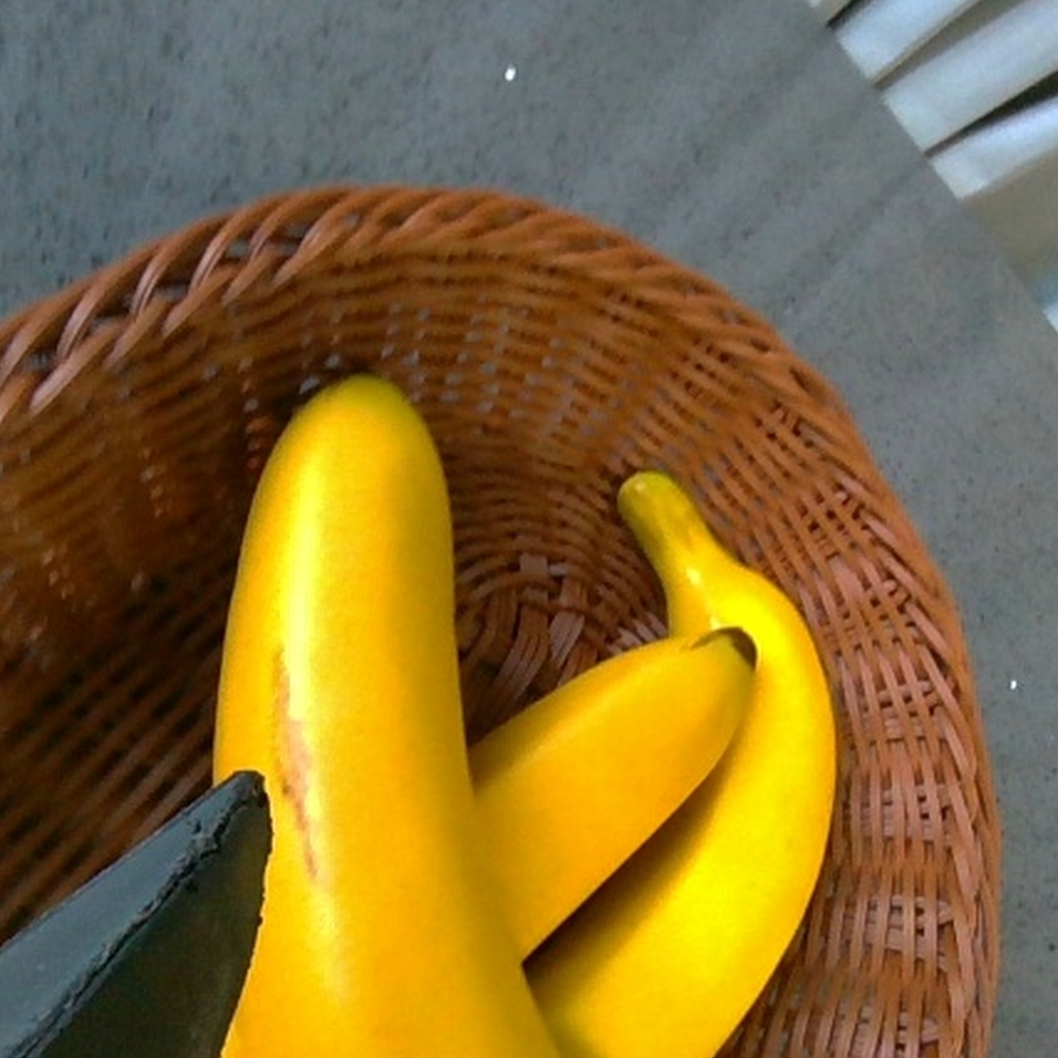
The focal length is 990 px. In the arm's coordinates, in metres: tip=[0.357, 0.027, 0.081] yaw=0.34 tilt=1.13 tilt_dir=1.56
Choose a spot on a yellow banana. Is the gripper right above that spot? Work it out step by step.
Yellow banana: at (655, 970)
Going straight down, the gripper lands at: (416, 884)
Offset right in the picture ~ 0.069 m
Offset up in the picture ~ -0.003 m
Picture right, in the arm's axes = (cos(yaw), sin(yaw)) = (cos(0.34), sin(0.34)) = (0.943, 0.333)
Picture up, in the arm's axes = (-sin(yaw), cos(yaw)) = (-0.333, 0.943)
Move = offset right * picture right + offset up * picture up = 0.069 * (0.943, 0.333) + (-0.003) * (-0.333, 0.943) = (0.066, 0.020) m
New position = tip + move = (0.357, 0.027) + (0.066, 0.020) = (0.423, 0.047) m
Distance to move = sqrt(0.066**2 + 0.020**2) = 0.069 m
Lined up (within 0.02 m)? 0.069 >= 0.02, so no
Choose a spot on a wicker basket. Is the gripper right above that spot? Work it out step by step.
Wicker basket: at (28, 509)
Going straight down, the gripper lands at: (416, 884)
Offset right in the picture ~ -0.058 m
Offset up in the picture ~ 0.054 m
Picture right, in the arm's axes = (cos(yaw), sin(yaw)) = (cos(0.34), sin(0.34)) = (0.943, 0.333)
Picture up, in the arm's axes = (-sin(yaw), cos(yaw)) = (-0.333, 0.943)
Move = offset right * picture right + offset up * picture up = -0.058 * (0.943, 0.333) + 0.054 * (-0.333, 0.943) = (-0.073, 0.032) m
New position = tip + move = (0.357, 0.027) + (-0.073, 0.032) = (0.284, 0.059) m
Distance to move = sqrt((-0.073)**2 + 0.032**2) = 0.080 m
Lined up (within 0.02 m)? 0.080 >= 0.02, so no
